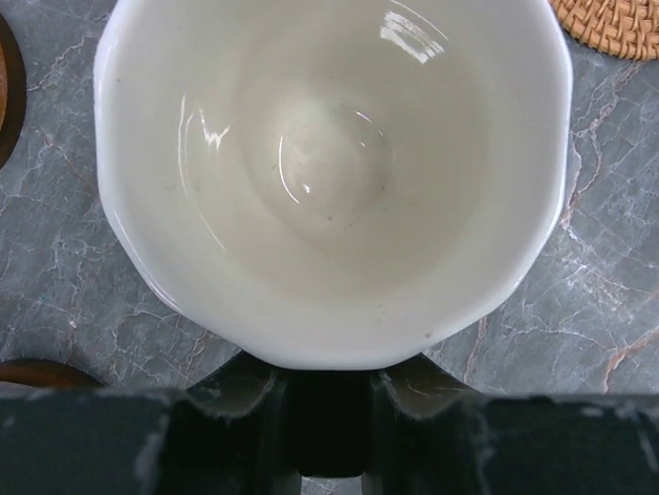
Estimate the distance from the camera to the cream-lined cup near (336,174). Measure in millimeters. 121 mm
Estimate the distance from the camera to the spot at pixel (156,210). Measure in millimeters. 85 mm
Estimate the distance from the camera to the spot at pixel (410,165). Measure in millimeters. 111 mm
